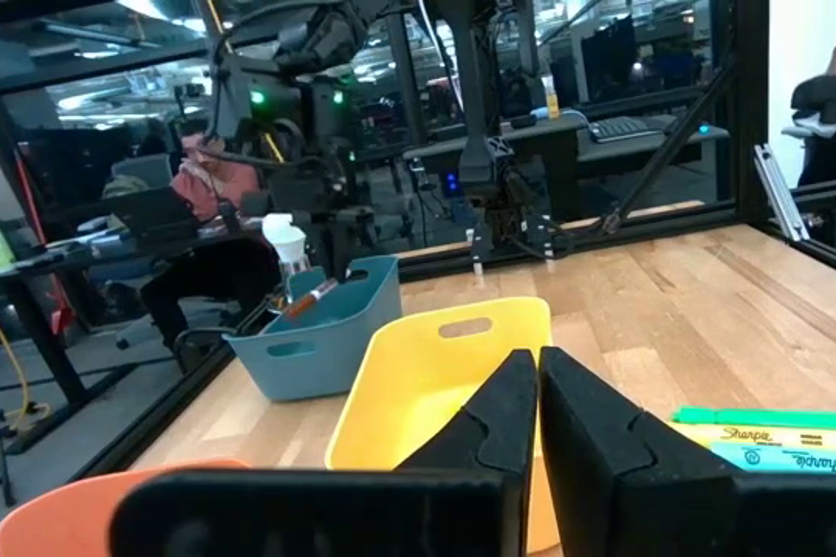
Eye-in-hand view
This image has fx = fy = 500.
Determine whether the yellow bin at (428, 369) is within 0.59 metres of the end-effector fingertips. yes
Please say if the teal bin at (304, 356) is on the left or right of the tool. left
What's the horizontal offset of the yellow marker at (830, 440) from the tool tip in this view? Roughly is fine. right 0.20 metres
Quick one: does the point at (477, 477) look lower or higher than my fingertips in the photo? lower
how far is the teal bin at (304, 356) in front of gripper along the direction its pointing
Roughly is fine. 0.31 metres
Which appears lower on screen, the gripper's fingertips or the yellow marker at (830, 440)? the yellow marker at (830, 440)
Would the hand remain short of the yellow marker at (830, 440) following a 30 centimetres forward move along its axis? no
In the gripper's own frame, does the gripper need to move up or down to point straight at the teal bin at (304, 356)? down
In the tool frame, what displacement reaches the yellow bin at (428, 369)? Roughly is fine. left 0.07 metres; down 0.17 metres; forward 0.29 metres
